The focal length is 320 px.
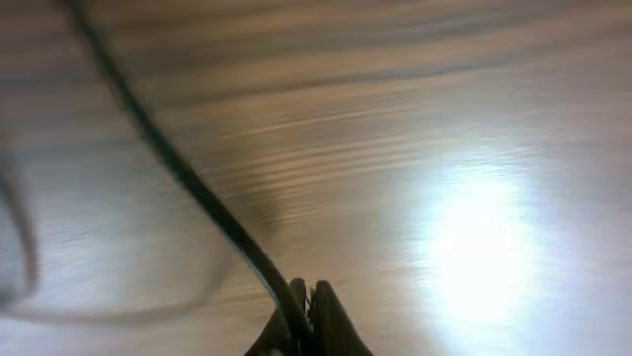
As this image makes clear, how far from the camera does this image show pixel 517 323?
0.448 ft

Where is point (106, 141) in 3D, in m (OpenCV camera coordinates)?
(-0.063, -0.011, 0.098)

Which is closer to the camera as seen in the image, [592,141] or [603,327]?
[592,141]

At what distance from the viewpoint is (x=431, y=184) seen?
0.353ft

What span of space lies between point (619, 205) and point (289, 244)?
119 millimetres

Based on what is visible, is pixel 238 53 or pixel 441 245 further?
pixel 441 245

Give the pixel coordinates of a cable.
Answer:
[188,178]

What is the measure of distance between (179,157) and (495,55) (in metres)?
0.099

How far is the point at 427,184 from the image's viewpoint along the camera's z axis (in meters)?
0.108

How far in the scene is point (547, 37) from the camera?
9.0cm

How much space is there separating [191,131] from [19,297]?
97 mm

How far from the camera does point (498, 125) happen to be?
3.95 inches

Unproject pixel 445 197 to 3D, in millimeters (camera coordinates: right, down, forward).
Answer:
(46, 7, 110)

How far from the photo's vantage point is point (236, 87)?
9.3 centimetres

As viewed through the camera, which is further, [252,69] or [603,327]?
[603,327]

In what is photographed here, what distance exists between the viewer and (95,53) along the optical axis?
8.7cm

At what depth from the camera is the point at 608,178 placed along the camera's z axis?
0.110 metres

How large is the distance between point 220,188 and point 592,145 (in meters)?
0.123
